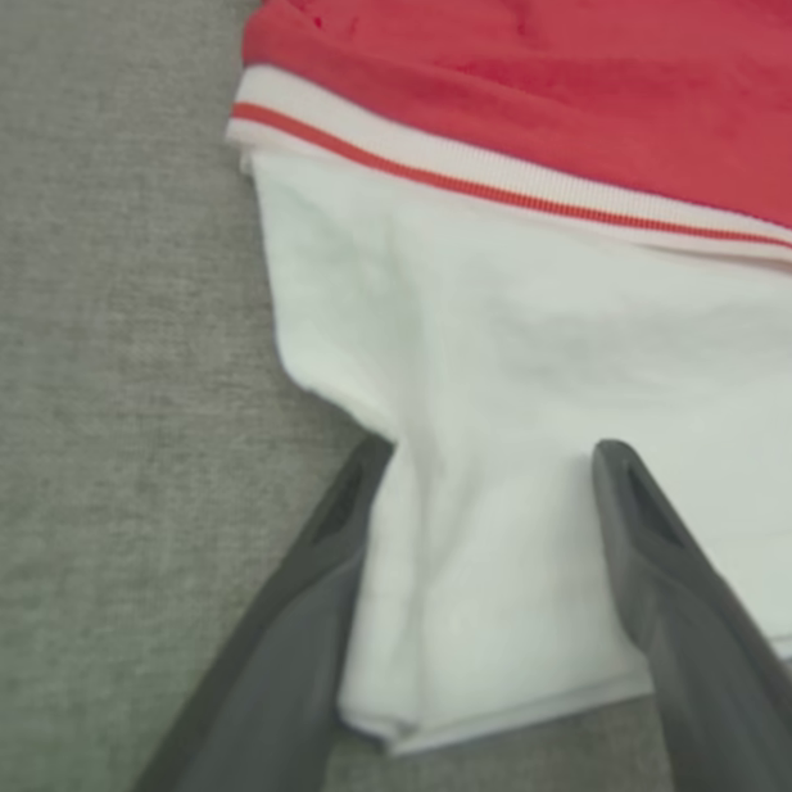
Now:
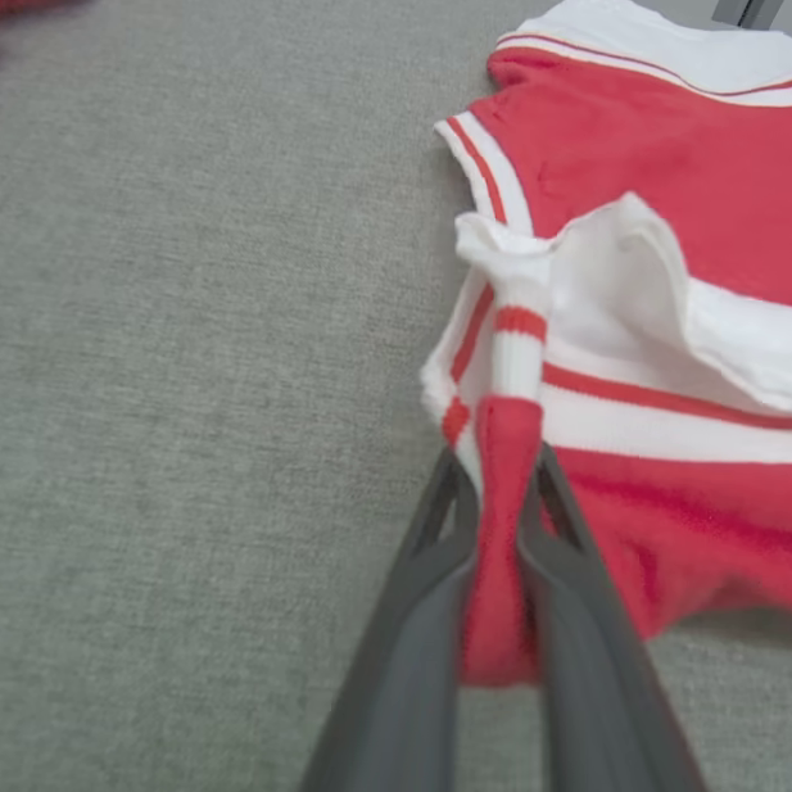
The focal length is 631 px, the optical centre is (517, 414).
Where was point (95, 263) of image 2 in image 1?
out of view
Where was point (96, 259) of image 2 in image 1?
out of view
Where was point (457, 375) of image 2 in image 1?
moved
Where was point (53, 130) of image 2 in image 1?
out of view
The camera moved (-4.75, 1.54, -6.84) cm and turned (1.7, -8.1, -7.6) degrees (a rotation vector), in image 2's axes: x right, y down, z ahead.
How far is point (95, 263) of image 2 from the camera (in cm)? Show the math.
Match in image 1: out of view, so can't triangulate
Depth by eye ~ 15.7 cm
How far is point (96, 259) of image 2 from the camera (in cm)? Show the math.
Match in image 1: out of view, so can't triangulate
Depth by eye ~ 15.7 cm
